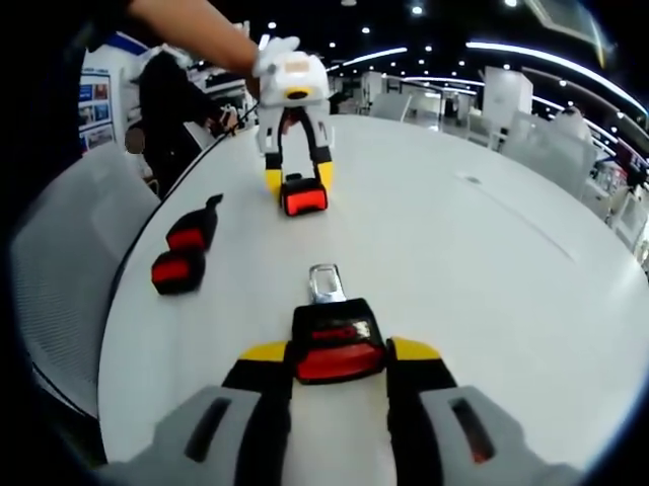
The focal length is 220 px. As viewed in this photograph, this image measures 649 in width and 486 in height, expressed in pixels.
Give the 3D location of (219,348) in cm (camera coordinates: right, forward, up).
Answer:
(-7.8, 12.3, -6.9)

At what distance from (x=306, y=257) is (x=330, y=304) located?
0.247ft

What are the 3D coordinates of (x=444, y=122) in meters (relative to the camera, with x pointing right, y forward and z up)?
(3.085, 4.539, 3.493)

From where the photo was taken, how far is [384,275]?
0.564 ft

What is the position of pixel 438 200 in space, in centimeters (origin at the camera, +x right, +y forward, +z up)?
(15.2, 27.6, 6.9)

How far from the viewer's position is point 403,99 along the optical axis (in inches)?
47.08

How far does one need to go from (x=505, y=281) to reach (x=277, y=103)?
0.299 m

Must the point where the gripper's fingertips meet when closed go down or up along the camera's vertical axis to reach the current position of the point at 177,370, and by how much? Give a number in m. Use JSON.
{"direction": "down", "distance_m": 0.024}

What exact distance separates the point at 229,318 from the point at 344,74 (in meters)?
6.908

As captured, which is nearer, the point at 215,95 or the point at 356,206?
the point at 356,206

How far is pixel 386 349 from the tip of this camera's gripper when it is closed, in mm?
36

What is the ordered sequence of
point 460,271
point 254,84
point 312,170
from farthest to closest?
1. point 312,170
2. point 254,84
3. point 460,271

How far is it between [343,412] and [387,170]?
379 mm

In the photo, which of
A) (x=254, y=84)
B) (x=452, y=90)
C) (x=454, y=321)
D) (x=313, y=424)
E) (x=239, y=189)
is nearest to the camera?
(x=313, y=424)

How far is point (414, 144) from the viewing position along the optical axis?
22.93 inches

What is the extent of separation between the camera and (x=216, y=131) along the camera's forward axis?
1.090 metres

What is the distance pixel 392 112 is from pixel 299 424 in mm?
1652

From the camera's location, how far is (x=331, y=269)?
168 millimetres

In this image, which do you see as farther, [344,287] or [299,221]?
[299,221]

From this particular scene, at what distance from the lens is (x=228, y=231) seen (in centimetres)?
23.3

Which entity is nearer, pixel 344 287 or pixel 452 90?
pixel 344 287

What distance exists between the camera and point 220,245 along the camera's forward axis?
0.212 metres

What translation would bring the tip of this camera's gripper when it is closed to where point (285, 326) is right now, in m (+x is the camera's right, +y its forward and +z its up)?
(-0.036, 0.013, 0.008)

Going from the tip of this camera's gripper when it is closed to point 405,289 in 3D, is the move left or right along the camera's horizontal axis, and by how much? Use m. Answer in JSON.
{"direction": "right", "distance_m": 0.053}

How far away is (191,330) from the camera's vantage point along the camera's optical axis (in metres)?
0.132

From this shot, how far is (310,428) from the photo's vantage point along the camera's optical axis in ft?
0.280

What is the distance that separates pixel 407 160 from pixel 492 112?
4847 millimetres
